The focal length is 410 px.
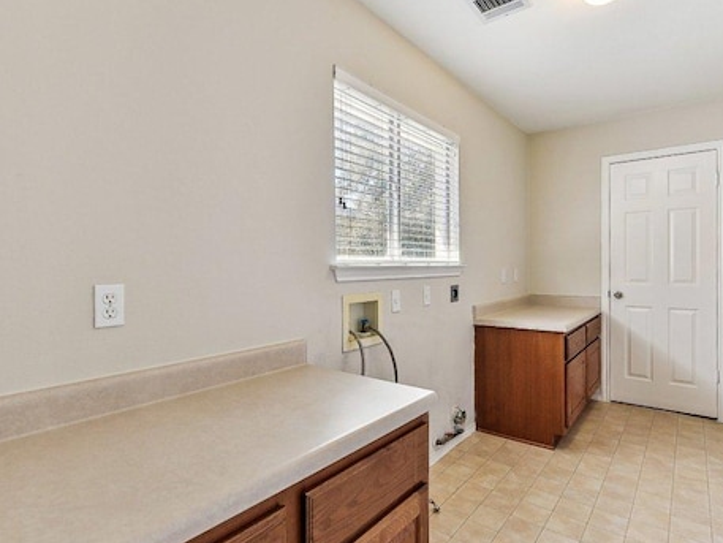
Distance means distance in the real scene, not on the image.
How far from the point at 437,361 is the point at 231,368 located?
4.51 ft

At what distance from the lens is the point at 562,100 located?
9.59 ft

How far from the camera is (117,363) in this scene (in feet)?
3.77

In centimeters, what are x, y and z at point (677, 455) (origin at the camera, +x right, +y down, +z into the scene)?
(195, 113, 242)

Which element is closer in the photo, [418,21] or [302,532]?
[302,532]

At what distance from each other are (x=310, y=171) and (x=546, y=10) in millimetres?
1399

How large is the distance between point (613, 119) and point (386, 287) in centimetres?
271

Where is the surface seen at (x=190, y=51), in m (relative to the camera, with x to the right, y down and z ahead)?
(-0.52, -0.67, 1.29)

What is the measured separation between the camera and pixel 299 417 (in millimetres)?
1066

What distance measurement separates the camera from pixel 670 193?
3040 mm

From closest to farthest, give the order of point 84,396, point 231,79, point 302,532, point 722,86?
point 302,532 < point 84,396 < point 231,79 < point 722,86

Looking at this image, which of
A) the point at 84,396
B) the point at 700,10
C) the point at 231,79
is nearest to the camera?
the point at 84,396

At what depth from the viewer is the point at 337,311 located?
5.81 ft

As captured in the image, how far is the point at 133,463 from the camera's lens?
0.85 metres

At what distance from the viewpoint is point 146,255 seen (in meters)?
1.20

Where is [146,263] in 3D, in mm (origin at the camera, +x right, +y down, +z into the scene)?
(-595, -24, 1202)

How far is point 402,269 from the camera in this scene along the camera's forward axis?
6.85 ft

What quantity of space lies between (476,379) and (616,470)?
942mm

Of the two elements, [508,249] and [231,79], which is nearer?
[231,79]

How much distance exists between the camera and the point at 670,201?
304cm

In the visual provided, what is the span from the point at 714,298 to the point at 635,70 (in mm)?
1787

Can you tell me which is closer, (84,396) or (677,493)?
(84,396)

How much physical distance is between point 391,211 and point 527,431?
1.73 meters
